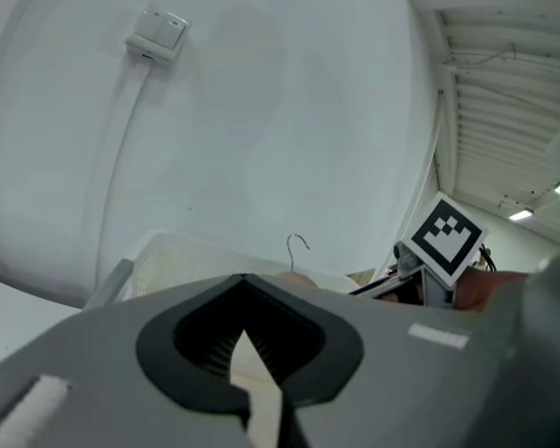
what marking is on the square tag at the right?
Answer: a black and white fiducial-style pattern
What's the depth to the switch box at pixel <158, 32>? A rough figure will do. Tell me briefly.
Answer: Depth: 15 cm.
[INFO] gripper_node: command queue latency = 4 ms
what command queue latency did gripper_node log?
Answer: It logged a command queue latency of 4 ms.
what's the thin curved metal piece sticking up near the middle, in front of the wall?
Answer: It looks like the hook of a clothes hanger.
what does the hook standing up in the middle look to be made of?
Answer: It looks like it's made of metal wire.
